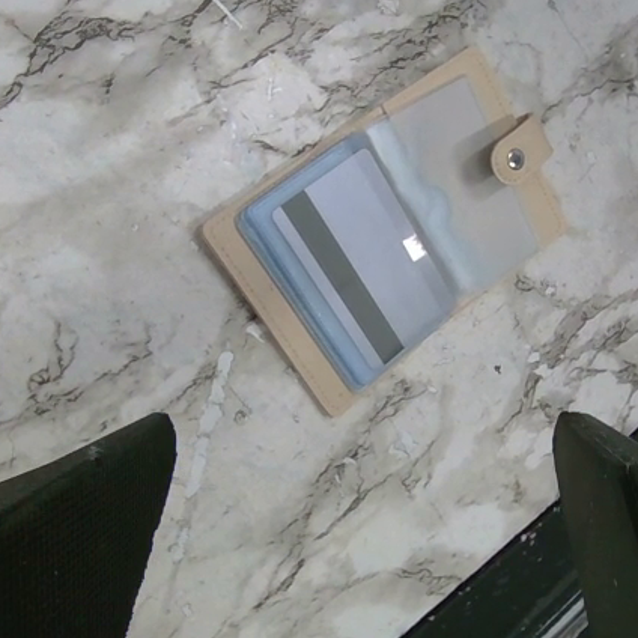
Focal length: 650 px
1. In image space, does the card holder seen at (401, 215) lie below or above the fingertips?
Above.
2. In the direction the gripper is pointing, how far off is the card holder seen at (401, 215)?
Around 15.3cm.
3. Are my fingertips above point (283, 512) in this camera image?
Yes.
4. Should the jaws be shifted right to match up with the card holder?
Yes.
